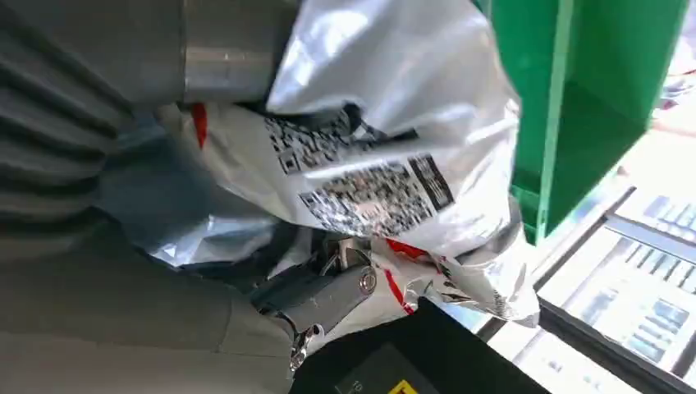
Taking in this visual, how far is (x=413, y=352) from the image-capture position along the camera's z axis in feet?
0.810

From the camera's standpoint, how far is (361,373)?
0.244 metres

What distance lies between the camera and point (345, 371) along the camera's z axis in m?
0.248

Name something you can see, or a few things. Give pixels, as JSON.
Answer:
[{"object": "parcel", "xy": [377, 173]}]

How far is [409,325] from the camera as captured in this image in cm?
26.4

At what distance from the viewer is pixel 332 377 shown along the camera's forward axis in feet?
0.806
